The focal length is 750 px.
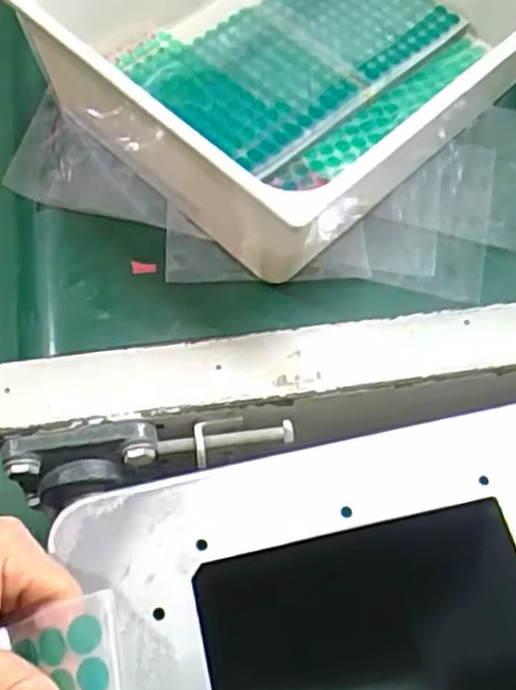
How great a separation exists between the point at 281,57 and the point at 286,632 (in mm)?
417

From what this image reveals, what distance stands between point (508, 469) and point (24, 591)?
19.7cm

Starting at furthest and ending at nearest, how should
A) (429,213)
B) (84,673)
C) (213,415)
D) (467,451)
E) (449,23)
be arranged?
(449,23) → (429,213) → (213,415) → (467,451) → (84,673)

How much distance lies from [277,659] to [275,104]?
0.373 meters

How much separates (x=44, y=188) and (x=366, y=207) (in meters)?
0.231

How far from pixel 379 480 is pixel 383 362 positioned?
0.563 ft

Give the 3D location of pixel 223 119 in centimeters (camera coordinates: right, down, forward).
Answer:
(-2.6, -17.2, 55.9)

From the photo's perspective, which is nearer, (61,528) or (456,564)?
(61,528)

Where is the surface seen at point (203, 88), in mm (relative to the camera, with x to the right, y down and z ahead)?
(-41, -193, 548)

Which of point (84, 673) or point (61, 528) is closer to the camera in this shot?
point (84, 673)

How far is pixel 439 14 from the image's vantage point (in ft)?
2.045

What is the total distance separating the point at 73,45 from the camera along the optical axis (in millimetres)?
428

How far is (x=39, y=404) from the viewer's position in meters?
0.447

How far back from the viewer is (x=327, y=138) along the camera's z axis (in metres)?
0.559

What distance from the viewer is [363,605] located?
1.331 ft

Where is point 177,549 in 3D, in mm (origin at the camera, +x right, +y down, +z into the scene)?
(-32, 80, 298)

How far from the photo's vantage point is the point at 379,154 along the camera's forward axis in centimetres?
40.8

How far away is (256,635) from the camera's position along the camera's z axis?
1.309 ft

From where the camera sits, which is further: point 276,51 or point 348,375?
point 276,51

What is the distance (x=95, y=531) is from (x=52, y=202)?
0.294 m

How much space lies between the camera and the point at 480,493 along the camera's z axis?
1.043 ft

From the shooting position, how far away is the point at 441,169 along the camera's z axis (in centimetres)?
54.9

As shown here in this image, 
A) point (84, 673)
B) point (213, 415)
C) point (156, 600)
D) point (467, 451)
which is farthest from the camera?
point (213, 415)
